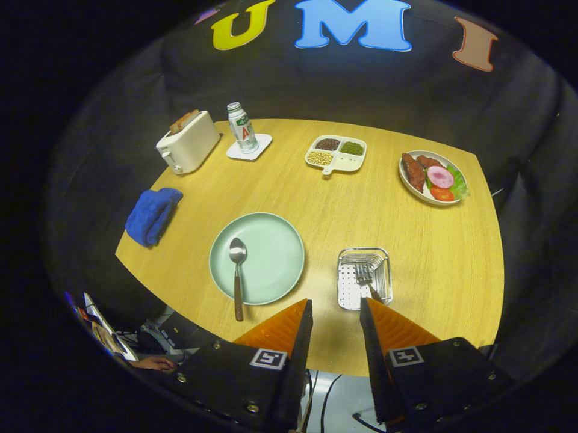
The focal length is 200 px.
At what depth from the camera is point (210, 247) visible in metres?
0.440

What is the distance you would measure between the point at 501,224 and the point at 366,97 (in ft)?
2.289

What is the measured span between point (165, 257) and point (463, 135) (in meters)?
1.004

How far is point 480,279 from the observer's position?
9.69 inches

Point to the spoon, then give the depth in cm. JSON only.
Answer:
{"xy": [237, 273], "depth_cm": 37.0}

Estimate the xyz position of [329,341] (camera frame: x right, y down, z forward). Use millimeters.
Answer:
(57, 254, 277)

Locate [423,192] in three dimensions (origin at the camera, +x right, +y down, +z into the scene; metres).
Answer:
(0.315, -0.072, 0.388)

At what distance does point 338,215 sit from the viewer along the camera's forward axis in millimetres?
417

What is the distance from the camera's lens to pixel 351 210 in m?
0.417

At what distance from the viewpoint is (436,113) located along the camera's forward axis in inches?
15.94

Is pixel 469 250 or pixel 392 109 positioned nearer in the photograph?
pixel 469 250

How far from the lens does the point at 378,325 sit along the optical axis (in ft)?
0.298

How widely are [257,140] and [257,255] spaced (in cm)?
45.2

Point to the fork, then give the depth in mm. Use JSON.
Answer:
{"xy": [365, 278], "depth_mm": 314}

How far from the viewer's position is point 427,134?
0.491 metres

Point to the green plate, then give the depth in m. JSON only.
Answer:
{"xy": [276, 240], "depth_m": 0.407}

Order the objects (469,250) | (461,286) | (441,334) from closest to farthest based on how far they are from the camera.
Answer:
(441,334) < (461,286) < (469,250)

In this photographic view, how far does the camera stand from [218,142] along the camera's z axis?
2.306 feet

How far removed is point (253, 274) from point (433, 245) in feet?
1.245

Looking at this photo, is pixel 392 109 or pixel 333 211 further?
pixel 392 109
